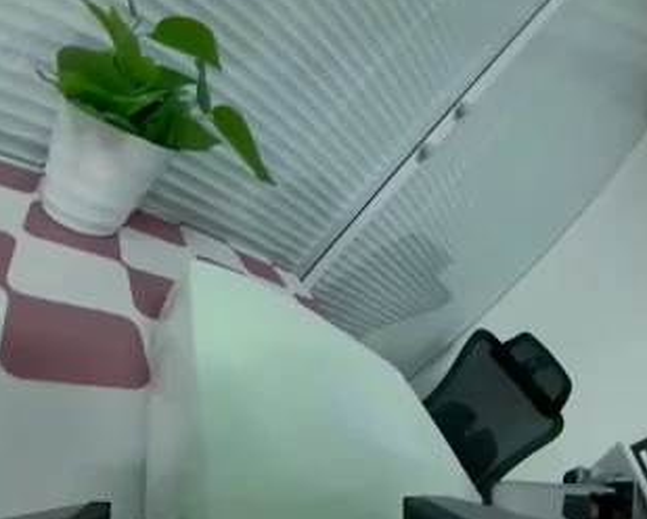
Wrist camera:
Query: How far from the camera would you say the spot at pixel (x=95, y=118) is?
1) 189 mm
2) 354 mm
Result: 1
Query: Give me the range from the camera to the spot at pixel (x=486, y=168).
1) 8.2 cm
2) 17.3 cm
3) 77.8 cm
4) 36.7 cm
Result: 3
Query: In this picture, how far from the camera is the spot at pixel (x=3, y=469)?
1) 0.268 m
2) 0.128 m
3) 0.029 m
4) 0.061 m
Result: 4
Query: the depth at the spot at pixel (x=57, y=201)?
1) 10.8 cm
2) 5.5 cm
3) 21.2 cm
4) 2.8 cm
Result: 3
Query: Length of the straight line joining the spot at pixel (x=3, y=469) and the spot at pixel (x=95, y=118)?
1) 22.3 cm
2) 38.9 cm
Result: 1
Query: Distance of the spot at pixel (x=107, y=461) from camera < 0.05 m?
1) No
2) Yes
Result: 1
